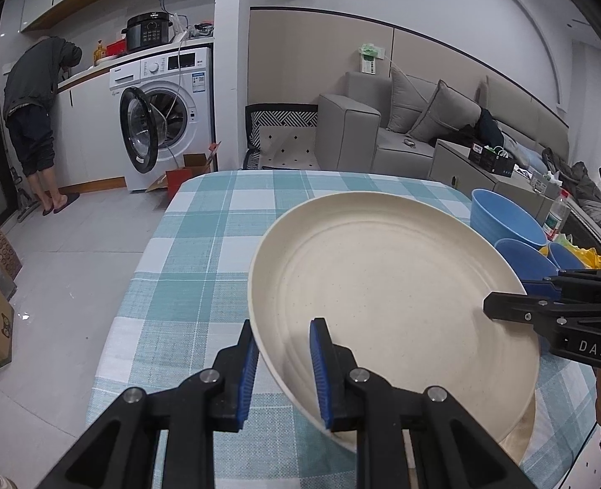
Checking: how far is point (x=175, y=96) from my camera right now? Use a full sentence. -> The distance from the camera to point (x=175, y=96) comes out to 1081 millimeters.
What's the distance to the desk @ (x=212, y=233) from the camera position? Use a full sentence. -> Judging by eye, the desk @ (x=212, y=233) is 357 millimeters from the camera.
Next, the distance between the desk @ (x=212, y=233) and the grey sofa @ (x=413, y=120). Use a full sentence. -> Taking depth into account, the desk @ (x=212, y=233) and the grey sofa @ (x=413, y=120) are 1640 millimeters apart.
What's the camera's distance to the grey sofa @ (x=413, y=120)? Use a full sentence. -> The grey sofa @ (x=413, y=120) has a depth from the camera of 1464 millimeters.
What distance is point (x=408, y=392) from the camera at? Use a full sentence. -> The distance from the camera to point (x=408, y=392) comes out to 70 millimeters.
